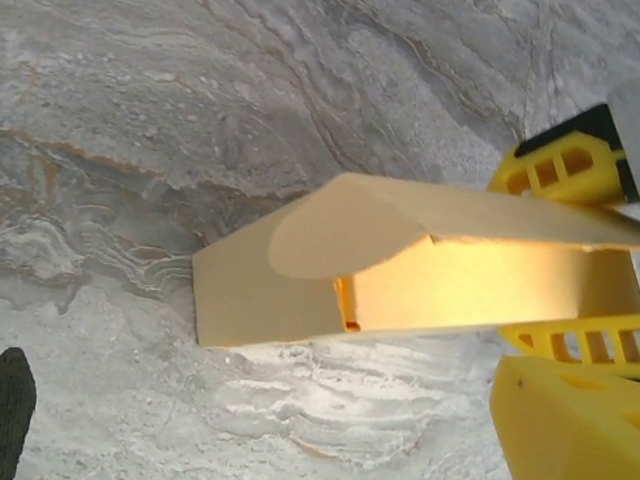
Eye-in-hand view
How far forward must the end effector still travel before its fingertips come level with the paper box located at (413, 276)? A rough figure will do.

5 centimeters

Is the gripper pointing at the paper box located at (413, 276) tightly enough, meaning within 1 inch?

no

